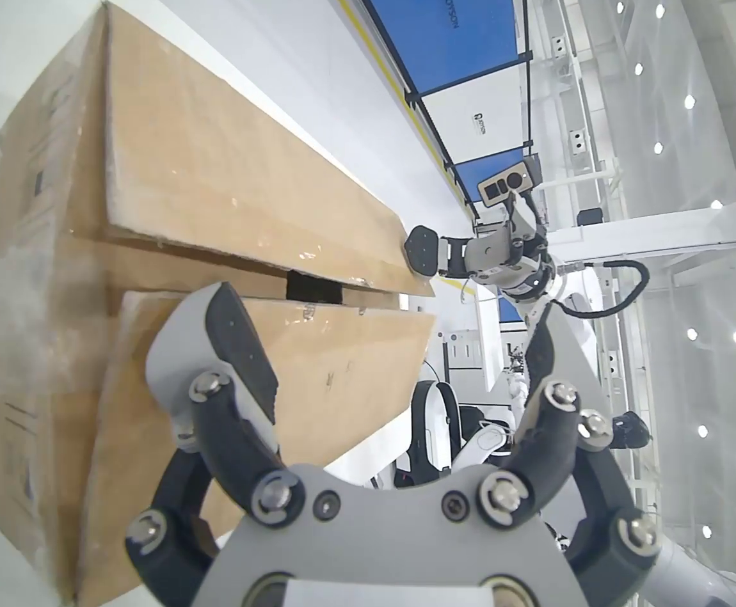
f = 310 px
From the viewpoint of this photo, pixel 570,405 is 7.4 cm away.
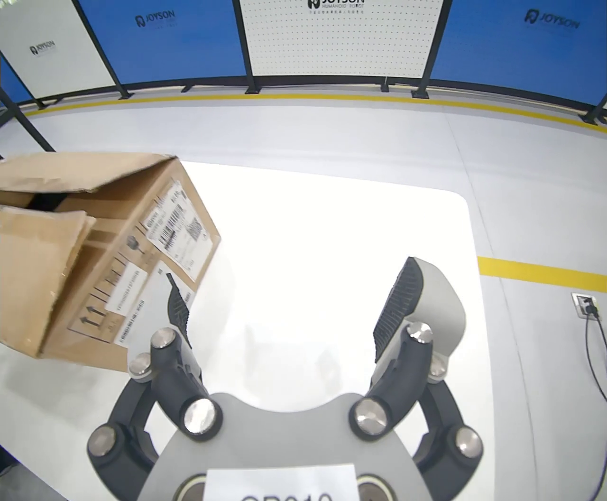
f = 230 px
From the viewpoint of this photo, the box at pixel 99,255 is 20.2 cm away.
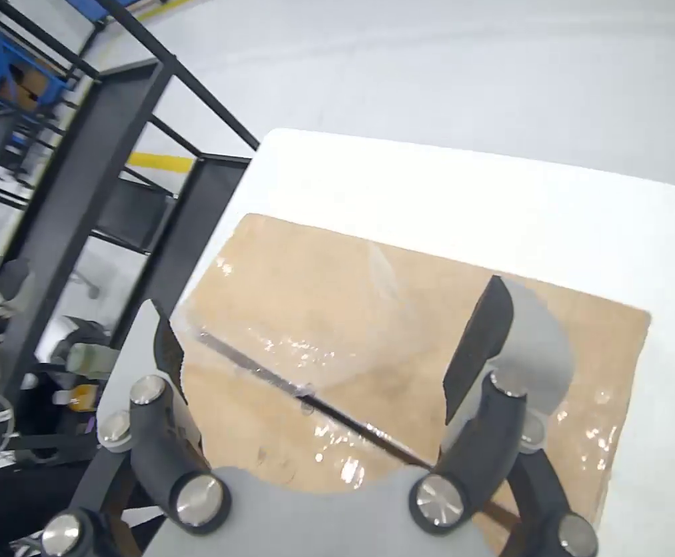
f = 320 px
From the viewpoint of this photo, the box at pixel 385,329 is 22.2 cm away.
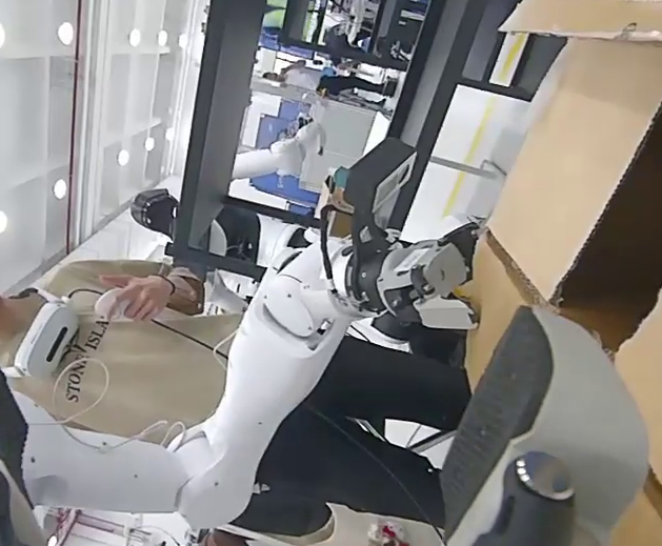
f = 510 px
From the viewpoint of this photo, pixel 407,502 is 87.7 cm away.
